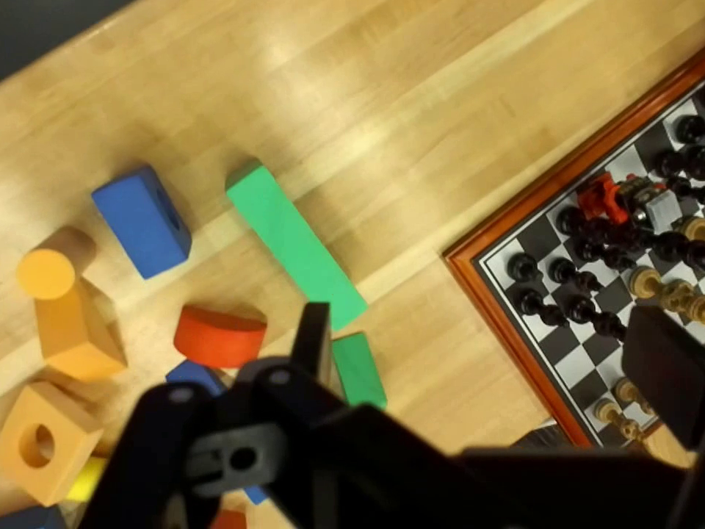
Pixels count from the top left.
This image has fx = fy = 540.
Question: How far away from the viewer does the spot at (x=51, y=164) sit?
Answer: 17.7 in

Question: Measure the straight-line distance from the spot at (x=416, y=119) to the spot at (x=51, y=164).
Answer: 12.3 in

Question: Tell me the distance from the camera to the spot at (x=322, y=101).
Answer: 19.1 in

Question: Say whether the spot at (x=84, y=289) is located less than 30 in from the camera that shot this. Return a boolean.
Answer: True

Question: The spot at (x=568, y=303) — depth?
Answer: 22.4 in

Question: What distance separates the spot at (x=62, y=180) from the camera?
Answer: 17.9 in

Question: what is distance of the spot at (x=113, y=26) to the camera
Answer: 17.1 in

Question: Quick check: how far is the spot at (x=113, y=26) from the spot at (x=568, y=303)?
Answer: 19.6 in

